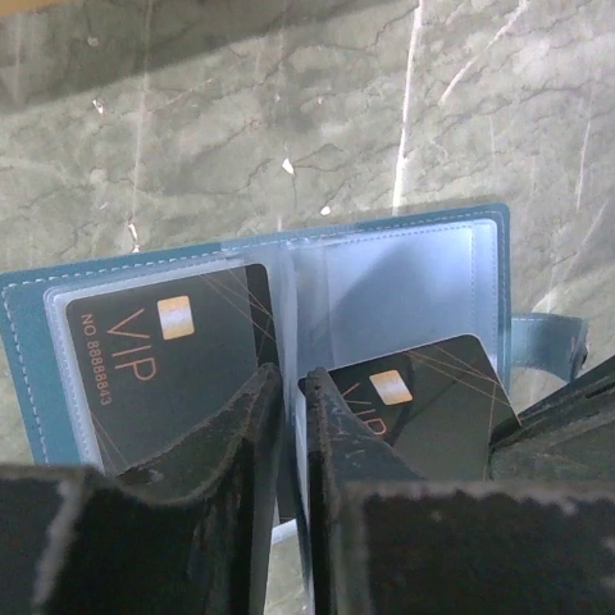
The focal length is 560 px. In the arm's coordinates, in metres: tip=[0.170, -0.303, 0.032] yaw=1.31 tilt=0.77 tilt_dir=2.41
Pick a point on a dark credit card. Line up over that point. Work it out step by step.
Dark credit card: pixel (172, 338)
Spot straight below the gripper: (273, 358)
Error right in the image ~ -0.029 m
Error up in the image ~ 0.009 m
Image right, in the arm's axes = (cos(yaw), sin(yaw)) = (cos(1.31), sin(1.31)) = (0.258, 0.966)
Image up, in the arm's axes = (-sin(yaw), cos(yaw)) = (-0.966, 0.258)
Move = error right * image right + error up * image up = -0.029 * (0.258, 0.966) + 0.009 * (-0.966, 0.258) = (-0.016, -0.026) m
Target = tip + move = (0.170, -0.303) + (-0.016, -0.026) = (0.154, -0.329) m
Length of the move = sqrt((-0.016)**2 + (-0.026)**2) = 0.031 m
Lined up already (within 0.02 m)? 0.031 >= 0.02, so no
